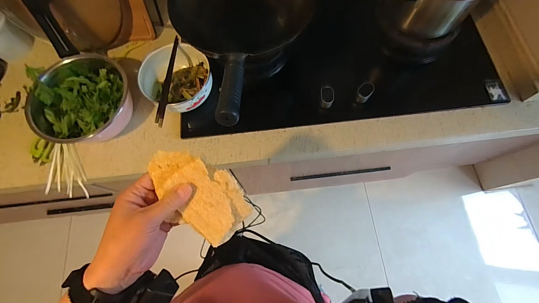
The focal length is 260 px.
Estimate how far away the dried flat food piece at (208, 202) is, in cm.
30.2
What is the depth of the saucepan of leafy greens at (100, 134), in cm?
62.6
